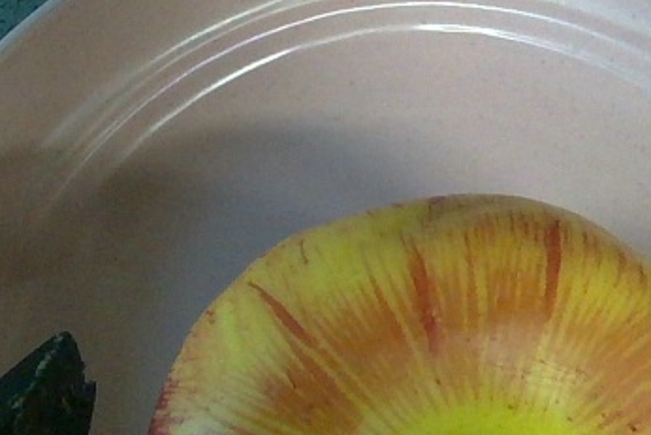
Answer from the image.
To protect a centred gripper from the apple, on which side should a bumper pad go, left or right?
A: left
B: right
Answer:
B: right
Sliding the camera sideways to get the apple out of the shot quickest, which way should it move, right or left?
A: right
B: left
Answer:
B: left
